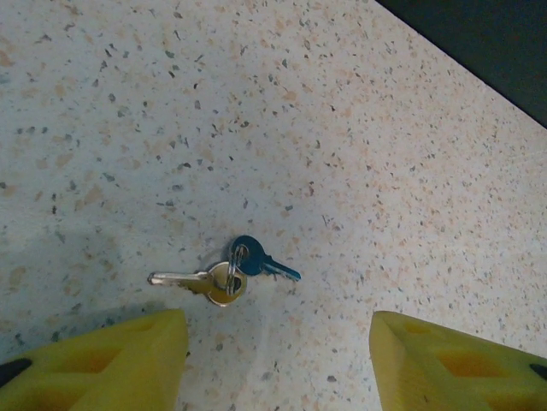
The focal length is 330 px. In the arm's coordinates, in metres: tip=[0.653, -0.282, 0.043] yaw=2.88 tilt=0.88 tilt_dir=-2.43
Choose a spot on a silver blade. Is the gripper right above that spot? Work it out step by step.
Silver blade: at (192, 279)
Where the gripper would land: (243, 319)
Offset right in the picture ~ -0.018 m
Offset up in the picture ~ 0.013 m
Picture right, in the arm's axes = (cos(yaw), sin(yaw)) = (cos(2.88), sin(2.88)) = (-0.966, 0.259)
Picture up, in the arm's axes = (-sin(yaw), cos(yaw)) = (-0.259, -0.966)
Move = offset right * picture right + offset up * picture up = -0.018 * (-0.966, 0.259) + 0.013 * (-0.259, -0.966) = (0.014, -0.017) m
Goal = tip + move = (0.653, -0.282) + (0.014, -0.017) = (0.667, -0.299) m
Distance to move = sqrt(0.014**2 + (-0.017)**2) = 0.022 m
Lined up (within 0.02 m)? 0.022 >= 0.02, so no
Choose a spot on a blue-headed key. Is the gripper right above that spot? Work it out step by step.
Blue-headed key: at (256, 259)
Where the gripper would land: (243, 319)
Offset right in the picture ~ 0.003 m
Offset up in the picture ~ 0.019 m
Picture right, in the arm's axes = (cos(yaw), sin(yaw)) = (cos(2.88), sin(2.88)) = (-0.966, 0.259)
Picture up, in the arm's axes = (-sin(yaw), cos(yaw)) = (-0.259, -0.966)
Move = offset right * picture right + offset up * picture up = 0.003 * (-0.966, 0.259) + 0.019 * (-0.259, -0.966) = (-0.008, -0.018) m
Goal = tip + move = (0.653, -0.282) + (-0.008, -0.018) = (0.645, -0.300) m
Distance to move = sqrt((-0.008)**2 + (-0.018)**2) = 0.01970 m
Lined up (within 0.02 m)? 0.01970 < 0.02, so yes
